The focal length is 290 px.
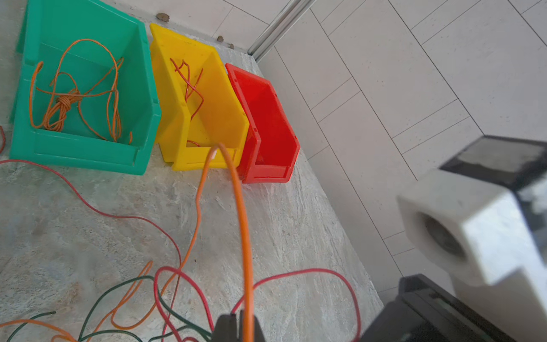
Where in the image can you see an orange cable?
[244, 232]

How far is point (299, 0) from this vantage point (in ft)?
2.231

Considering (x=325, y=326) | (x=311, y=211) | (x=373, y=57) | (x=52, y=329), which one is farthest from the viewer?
(x=373, y=57)

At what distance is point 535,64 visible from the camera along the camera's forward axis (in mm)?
513

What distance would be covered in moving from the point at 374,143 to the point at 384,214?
146mm

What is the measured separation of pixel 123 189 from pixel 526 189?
0.319 metres

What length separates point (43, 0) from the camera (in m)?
0.267

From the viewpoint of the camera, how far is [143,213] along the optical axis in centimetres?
30.6

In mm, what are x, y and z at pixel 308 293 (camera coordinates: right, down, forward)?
(51, 179, 459)

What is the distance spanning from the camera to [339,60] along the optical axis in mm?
670

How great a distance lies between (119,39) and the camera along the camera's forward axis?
333mm

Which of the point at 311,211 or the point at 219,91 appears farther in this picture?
the point at 311,211

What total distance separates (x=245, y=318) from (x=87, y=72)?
368 millimetres

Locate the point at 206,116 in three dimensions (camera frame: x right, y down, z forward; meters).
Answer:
(-0.109, -0.081, 0.445)

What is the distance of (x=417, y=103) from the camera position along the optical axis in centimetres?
60.2

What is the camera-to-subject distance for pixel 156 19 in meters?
0.519

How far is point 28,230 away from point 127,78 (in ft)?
0.633

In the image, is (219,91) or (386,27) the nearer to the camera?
(219,91)
